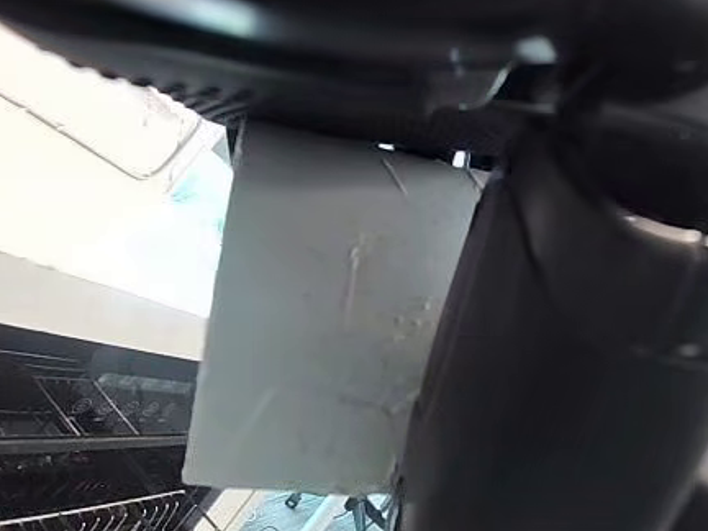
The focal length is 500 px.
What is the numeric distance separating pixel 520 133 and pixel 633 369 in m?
0.03

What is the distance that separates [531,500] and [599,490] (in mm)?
10

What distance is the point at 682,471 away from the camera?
64 mm

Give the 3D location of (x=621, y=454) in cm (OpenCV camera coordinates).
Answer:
(3.7, 2.6, 6.5)

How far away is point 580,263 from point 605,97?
0.063 feet

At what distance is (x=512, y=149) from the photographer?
61 mm

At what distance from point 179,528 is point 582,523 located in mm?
793

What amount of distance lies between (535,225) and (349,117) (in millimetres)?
31

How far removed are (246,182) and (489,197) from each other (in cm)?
4.0

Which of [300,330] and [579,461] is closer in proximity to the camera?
[579,461]

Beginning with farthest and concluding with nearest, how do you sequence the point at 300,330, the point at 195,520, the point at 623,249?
1. the point at 195,520
2. the point at 300,330
3. the point at 623,249

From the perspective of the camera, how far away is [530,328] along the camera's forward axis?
2.50 inches

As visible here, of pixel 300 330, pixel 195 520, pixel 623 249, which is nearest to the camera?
pixel 623 249

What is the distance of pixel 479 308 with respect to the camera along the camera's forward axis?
0.229ft

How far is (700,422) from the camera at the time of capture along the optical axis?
0.06 m

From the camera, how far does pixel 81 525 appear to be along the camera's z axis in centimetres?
57.8

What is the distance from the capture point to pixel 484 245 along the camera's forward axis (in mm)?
67

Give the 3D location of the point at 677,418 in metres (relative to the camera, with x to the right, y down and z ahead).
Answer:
(0.043, 0.020, 0.061)

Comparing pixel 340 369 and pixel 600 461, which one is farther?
pixel 340 369

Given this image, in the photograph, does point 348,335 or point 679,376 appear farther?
point 348,335

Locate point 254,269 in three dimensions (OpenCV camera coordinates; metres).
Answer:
(-0.017, 0.001, 0.089)

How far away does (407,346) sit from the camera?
0.10 m

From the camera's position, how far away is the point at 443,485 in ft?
0.27
